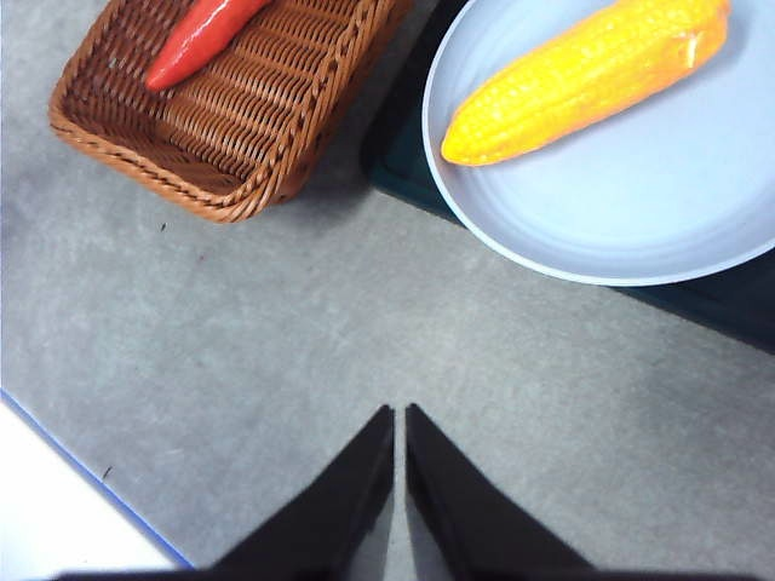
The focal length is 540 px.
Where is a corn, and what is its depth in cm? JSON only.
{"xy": [586, 76], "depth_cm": 24.2}
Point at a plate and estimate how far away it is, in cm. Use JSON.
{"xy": [606, 205], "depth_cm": 26.4}
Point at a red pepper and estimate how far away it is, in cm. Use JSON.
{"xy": [200, 40], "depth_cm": 34.8}
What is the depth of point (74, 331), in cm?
36.7
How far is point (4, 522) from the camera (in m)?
0.346
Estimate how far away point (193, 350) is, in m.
0.329
